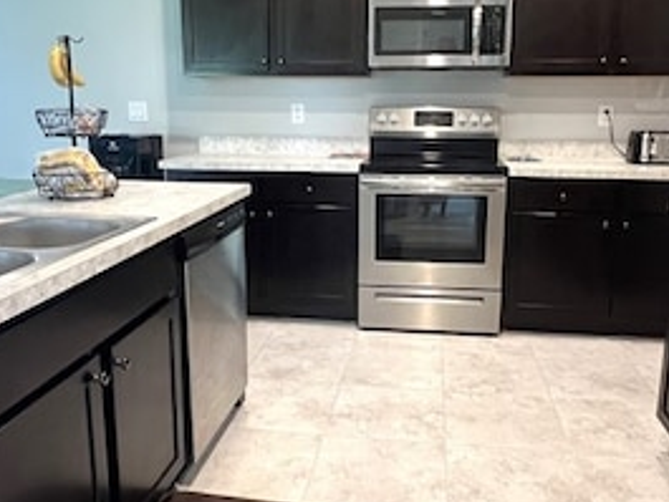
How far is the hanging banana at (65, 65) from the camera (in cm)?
216.0
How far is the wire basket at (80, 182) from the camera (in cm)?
208.0
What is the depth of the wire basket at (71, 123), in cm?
221.7
